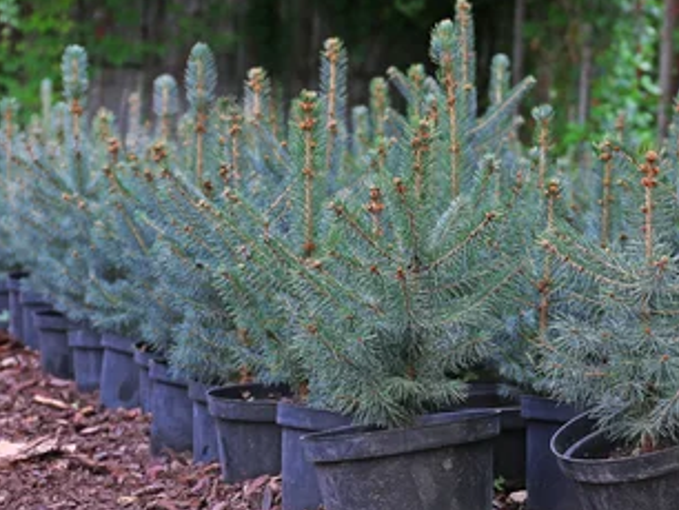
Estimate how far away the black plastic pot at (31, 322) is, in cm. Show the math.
Edges: (28, 284), (33, 350)
Real span ≈ 24.0 cm
Apparent span = √((33 - 28)² + (350 - 284)²) = 66 px
Focal length ≈ 1420 px
Distance = focal length × real span / apparent span = 1420 × 24.0 / 66 = 516.4 cm
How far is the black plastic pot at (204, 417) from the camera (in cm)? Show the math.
Edges: (198, 382), (206, 463)
Real span ≈ 19.8 cm
Apparent span = √((206 - 198)² + (463 - 382)²) = 81 px
Distance = focal length × real span / apparent span = 1420 × 19.8 / 81 = 347.1 cm
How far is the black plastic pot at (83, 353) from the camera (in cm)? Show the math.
Edges: (81, 322), (90, 392)
Real span ≈ 22.3 cm
Apparent span = √((90 - 81)² + (392 - 322)²) = 71 px
Distance = focal length × real span / apparent span = 1420 × 22.3 / 71 = 446.0 cm
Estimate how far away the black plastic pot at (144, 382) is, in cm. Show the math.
Edges: (145, 343), (145, 413)
Real span ≈ 19.1 cm
Apparent span = 413 - 343 = 70 px
Distance = focal length × real span / apparent span = 1420 × 19.1 / 70 = 387.5 cm
